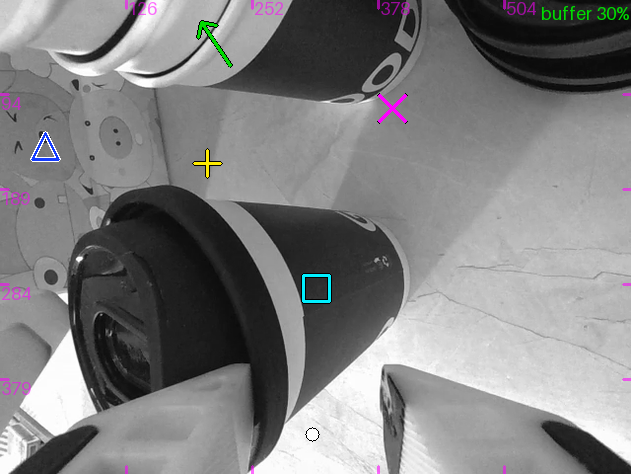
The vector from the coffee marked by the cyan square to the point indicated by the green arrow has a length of 73 mm.
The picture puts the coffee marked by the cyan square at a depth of 113 mm.
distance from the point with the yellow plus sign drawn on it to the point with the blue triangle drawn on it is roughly 95 mm
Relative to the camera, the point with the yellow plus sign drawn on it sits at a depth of 269 mm.
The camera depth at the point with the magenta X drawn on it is 182 mm.
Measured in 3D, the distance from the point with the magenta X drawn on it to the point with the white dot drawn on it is 191 mm.
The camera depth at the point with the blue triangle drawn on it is 220 mm.
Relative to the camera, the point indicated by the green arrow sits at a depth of 87 mm.
